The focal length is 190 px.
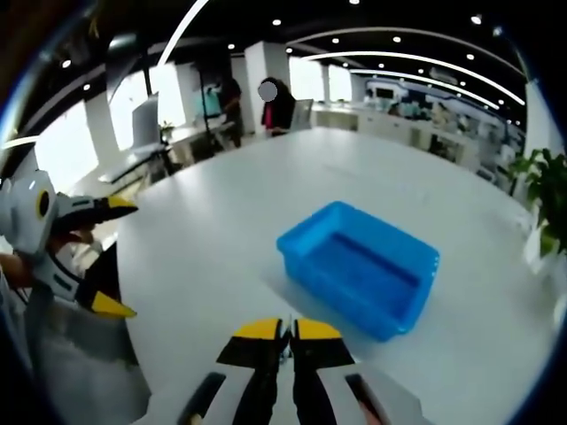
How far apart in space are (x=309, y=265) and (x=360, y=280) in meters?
0.083

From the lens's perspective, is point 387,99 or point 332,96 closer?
point 387,99

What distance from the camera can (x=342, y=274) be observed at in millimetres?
232

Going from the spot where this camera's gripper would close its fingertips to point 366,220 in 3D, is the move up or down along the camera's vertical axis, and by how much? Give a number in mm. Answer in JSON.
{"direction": "up", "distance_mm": 69}

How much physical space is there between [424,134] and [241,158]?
3643mm

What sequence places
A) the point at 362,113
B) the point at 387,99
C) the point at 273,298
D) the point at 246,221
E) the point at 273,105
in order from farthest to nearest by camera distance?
the point at 387,99 > the point at 362,113 > the point at 273,105 > the point at 246,221 > the point at 273,298

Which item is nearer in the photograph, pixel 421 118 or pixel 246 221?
pixel 246 221

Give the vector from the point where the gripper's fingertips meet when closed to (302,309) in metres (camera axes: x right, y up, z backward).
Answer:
(0.015, -0.034, -0.076)

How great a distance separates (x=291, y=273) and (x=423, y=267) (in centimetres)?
17.3

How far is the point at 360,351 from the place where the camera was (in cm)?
15.3

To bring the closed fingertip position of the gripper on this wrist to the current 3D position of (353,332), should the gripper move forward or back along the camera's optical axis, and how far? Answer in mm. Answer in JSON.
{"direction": "forward", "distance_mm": 45}

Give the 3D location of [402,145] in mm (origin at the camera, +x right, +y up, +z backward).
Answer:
(594, 412, -759)

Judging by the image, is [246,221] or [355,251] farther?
[246,221]

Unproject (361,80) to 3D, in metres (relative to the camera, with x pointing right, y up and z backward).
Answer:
(2.178, 4.200, -3.842)

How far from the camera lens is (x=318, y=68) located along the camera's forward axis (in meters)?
3.770

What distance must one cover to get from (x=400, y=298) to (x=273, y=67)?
4048mm

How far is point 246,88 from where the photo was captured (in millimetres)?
3322

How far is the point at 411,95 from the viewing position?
3001mm

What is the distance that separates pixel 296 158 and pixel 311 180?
0.601 ft

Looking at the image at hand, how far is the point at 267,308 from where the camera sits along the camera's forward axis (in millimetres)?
205

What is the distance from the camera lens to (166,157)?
68.3 centimetres

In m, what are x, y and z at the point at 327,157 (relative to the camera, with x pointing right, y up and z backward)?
(0.139, 0.233, -0.591)

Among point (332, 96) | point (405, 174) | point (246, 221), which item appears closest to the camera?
point (246, 221)

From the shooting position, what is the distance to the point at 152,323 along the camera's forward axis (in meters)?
0.180

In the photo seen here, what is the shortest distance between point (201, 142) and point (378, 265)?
2408mm

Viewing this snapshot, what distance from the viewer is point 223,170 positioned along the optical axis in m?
0.571

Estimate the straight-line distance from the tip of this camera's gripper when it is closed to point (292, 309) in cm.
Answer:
8.4
